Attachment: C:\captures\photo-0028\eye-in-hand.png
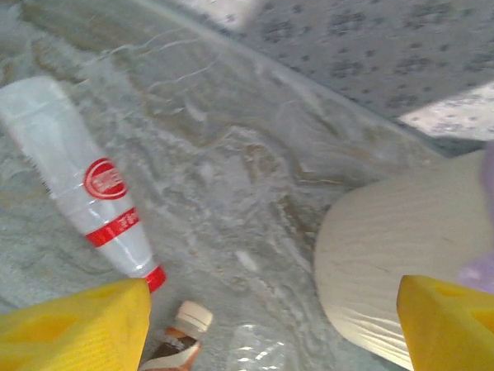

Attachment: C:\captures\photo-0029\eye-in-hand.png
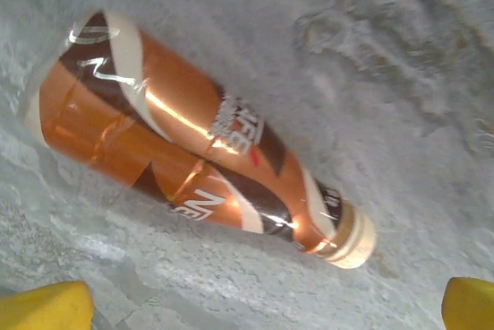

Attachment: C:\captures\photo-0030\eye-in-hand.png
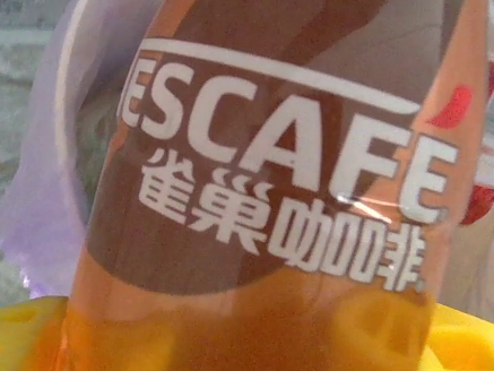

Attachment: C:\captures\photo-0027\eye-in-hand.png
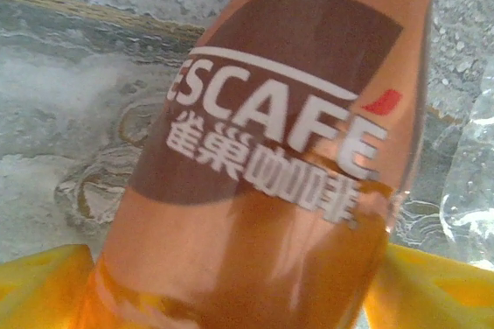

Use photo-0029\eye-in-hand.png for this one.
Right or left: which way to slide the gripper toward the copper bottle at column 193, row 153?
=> left
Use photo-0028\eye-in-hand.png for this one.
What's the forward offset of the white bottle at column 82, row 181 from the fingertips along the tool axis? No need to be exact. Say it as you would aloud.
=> sixteen centimetres
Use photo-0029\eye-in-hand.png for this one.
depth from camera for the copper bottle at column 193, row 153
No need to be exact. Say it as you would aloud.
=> thirteen centimetres
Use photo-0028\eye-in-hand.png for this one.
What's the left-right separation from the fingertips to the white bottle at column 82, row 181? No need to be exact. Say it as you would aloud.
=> fifteen centimetres to the left
